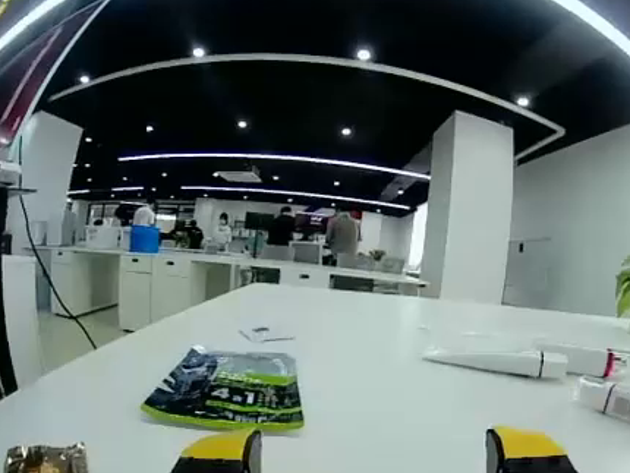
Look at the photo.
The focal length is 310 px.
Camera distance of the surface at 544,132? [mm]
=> 2513 mm
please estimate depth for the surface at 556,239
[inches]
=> 94.0 in
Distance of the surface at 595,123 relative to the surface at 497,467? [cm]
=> 336.7 cm
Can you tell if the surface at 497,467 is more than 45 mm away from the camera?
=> yes
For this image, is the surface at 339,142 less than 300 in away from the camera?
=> yes
